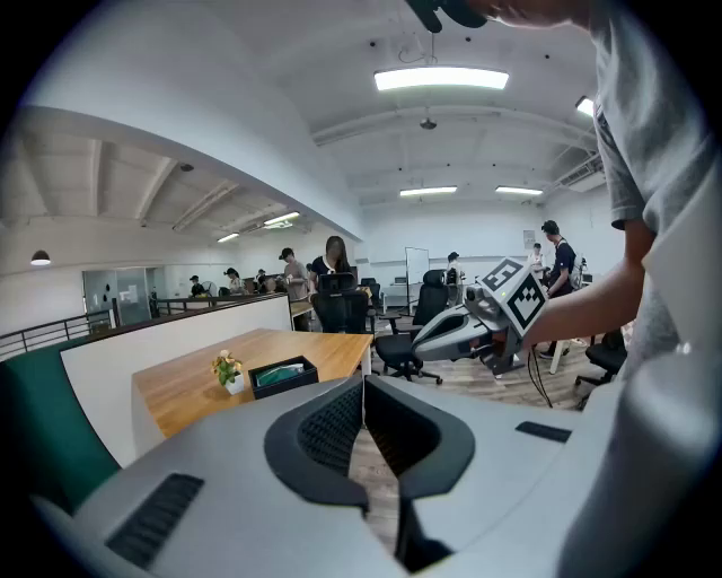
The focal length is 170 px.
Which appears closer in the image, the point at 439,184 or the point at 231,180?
the point at 231,180

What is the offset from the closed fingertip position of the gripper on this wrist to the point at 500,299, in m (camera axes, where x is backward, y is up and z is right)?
(-0.056, 0.042, 0.156)

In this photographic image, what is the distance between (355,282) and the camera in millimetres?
1476

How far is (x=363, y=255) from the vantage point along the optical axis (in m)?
4.99

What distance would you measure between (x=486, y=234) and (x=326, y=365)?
5.17 m

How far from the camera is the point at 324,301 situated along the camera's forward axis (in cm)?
148.2

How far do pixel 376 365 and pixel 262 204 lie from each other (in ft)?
16.38

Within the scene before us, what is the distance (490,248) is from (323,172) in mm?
4502

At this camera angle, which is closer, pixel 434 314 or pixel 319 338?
pixel 319 338

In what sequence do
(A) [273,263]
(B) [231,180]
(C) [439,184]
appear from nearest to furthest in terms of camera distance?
1. (B) [231,180]
2. (C) [439,184]
3. (A) [273,263]

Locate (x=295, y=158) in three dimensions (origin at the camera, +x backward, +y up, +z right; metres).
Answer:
(-1.909, 1.808, -0.897)

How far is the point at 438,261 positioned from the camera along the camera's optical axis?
4.37 meters

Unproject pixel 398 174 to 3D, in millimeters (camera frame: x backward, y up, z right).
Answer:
(-3543, 2756, 917)

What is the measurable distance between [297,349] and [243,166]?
166.9 centimetres

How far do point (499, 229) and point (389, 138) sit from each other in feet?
12.23

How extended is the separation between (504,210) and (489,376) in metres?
4.73

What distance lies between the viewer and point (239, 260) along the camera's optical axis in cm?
590.2

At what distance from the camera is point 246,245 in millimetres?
5896

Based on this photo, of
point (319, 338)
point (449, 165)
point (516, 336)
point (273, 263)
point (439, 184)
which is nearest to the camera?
point (516, 336)

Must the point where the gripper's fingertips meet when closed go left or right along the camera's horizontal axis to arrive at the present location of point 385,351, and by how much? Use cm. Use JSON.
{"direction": "right", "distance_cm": 20.8}

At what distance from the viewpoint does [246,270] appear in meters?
5.86

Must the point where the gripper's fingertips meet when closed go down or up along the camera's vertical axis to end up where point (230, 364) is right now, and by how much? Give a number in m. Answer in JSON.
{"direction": "down", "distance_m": 0.205}

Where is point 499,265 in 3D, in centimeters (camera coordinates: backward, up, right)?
(-20.9, 3.5, 20.5)

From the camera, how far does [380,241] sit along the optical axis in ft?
15.75

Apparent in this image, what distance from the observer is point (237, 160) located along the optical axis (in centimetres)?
110.8

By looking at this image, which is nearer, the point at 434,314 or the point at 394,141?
the point at 434,314

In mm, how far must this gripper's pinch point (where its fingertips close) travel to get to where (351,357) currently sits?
725
